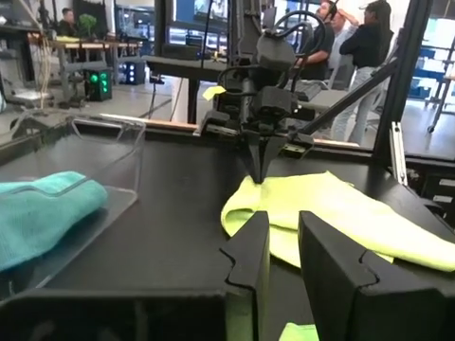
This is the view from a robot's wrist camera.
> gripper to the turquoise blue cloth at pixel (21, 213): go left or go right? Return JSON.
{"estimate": "left"}
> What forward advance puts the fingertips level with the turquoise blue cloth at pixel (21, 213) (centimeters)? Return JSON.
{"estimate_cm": 15.6}
